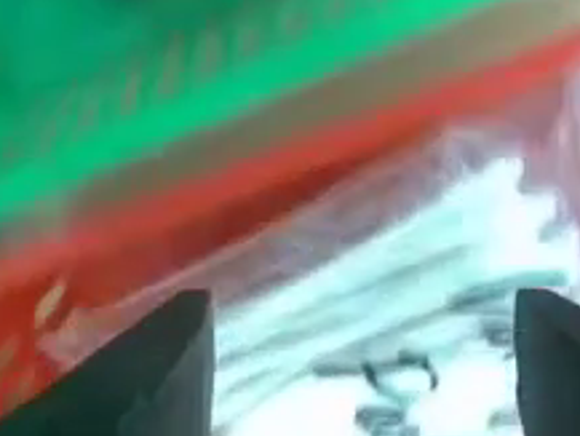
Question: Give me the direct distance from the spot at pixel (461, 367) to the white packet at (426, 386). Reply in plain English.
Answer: The straight-line distance between the spot at pixel (461, 367) and the white packet at (426, 386) is 0.3 inches.

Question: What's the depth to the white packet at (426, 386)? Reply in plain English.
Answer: The camera is separated from the white packet at (426, 386) by 6.4 inches.

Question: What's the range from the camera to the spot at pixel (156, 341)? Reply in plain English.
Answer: The estimated depth of the spot at pixel (156, 341) from the camera is 3.5 inches.

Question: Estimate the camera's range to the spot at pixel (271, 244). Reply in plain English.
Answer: The camera sees the spot at pixel (271, 244) at a depth of 5.9 inches.

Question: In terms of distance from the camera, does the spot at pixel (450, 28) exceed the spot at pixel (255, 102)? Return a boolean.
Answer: True

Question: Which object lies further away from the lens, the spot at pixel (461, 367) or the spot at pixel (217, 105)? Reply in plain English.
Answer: Of the spot at pixel (461, 367) and the spot at pixel (217, 105), the one sitting further away is the spot at pixel (461, 367).

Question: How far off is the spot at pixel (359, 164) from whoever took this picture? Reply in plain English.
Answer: Looking through the camera, the spot at pixel (359, 164) is about 5.6 inches away.

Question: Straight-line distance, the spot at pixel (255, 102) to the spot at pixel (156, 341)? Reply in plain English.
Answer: Between the spot at pixel (255, 102) and the spot at pixel (156, 341), the distance is 1.6 inches.

